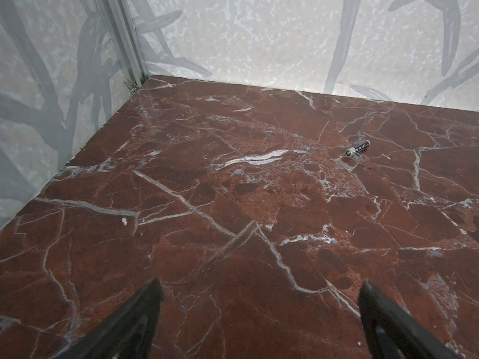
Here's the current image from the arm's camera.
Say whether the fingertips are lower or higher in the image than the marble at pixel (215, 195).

Lower

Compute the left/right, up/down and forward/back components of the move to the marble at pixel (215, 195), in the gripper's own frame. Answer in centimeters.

4.5 centimeters to the left; 2.5 centimeters down; 12.7 centimeters forward

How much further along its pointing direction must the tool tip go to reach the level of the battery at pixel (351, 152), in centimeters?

19.2 centimeters

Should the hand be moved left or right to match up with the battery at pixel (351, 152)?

Right

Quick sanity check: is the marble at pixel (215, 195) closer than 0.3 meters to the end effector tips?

Yes

